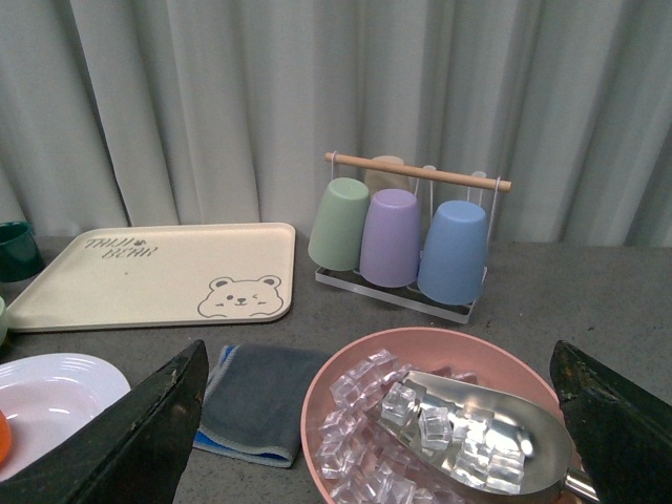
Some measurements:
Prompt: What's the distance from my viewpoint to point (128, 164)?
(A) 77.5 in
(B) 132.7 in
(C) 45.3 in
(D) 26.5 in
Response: D

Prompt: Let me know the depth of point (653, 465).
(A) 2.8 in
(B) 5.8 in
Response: A

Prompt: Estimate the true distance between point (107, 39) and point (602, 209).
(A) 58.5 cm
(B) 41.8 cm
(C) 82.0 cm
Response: C

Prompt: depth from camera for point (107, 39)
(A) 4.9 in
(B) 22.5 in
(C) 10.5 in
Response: B

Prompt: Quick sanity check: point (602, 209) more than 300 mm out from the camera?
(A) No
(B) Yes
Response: B

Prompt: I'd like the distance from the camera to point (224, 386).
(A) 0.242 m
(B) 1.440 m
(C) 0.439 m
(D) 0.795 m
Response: C

